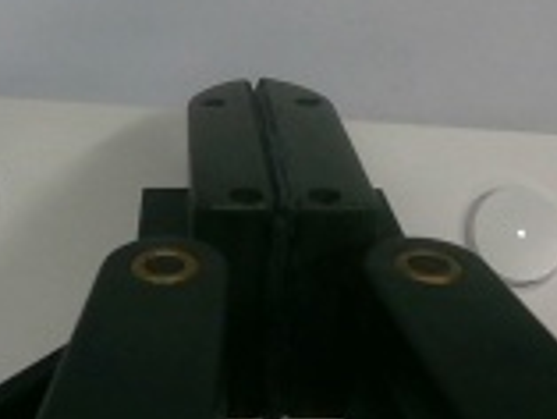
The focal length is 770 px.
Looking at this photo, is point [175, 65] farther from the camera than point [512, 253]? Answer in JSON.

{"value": true}

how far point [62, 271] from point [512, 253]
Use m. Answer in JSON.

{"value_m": 0.066}

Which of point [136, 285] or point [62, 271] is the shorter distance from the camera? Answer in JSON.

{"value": "point [136, 285]"}

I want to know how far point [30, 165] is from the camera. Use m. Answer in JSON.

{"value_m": 0.112}

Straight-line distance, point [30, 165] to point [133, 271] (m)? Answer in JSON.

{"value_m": 0.045}

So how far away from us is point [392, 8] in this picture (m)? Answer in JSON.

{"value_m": 0.162}

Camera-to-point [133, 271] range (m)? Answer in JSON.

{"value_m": 0.074}

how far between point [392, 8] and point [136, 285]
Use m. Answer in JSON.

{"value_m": 0.108}

